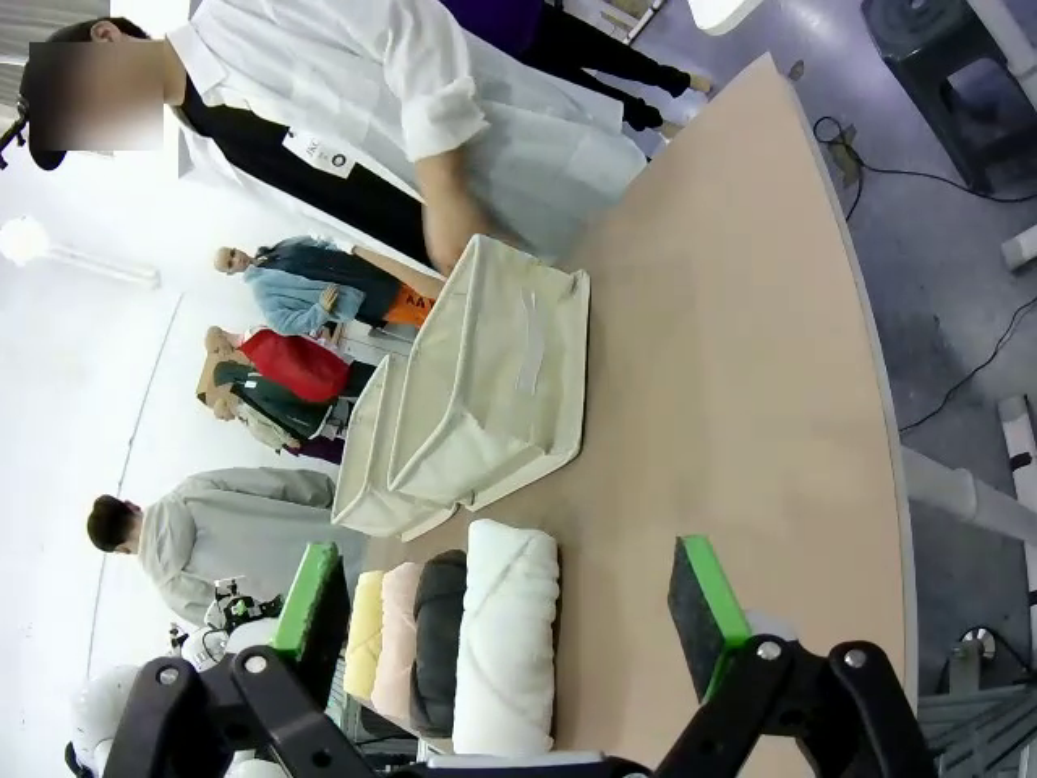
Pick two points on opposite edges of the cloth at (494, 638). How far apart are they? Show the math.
True span: about 8.2 cm
Edges: (460, 637), (554, 641)
Apparent span = sqrt((554 - 460)^2 + (641 - 637)^2) = 94 px
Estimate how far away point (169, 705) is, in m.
0.076
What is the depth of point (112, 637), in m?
3.659
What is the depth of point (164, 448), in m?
4.550
